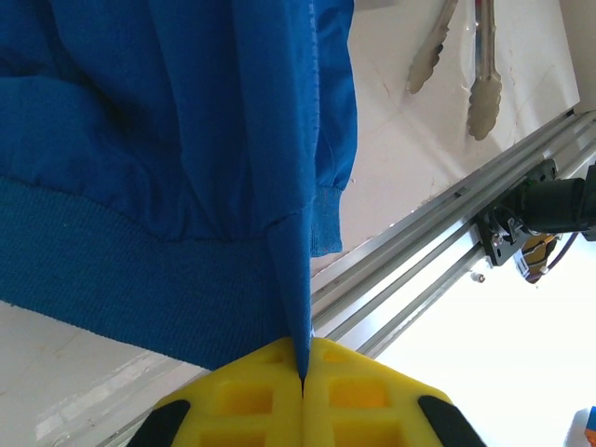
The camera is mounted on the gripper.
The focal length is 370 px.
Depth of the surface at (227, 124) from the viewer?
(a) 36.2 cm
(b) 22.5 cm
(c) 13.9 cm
(c)

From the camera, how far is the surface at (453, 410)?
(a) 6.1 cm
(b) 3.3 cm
(a)

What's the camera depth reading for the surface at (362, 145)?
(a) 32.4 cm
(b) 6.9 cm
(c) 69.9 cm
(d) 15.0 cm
(a)

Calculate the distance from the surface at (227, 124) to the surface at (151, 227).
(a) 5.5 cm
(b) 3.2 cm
(a)

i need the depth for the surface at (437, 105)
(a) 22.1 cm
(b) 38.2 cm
(b)

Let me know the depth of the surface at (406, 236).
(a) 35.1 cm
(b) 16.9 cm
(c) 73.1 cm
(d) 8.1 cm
(a)

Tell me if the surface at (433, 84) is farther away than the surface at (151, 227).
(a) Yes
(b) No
(a)

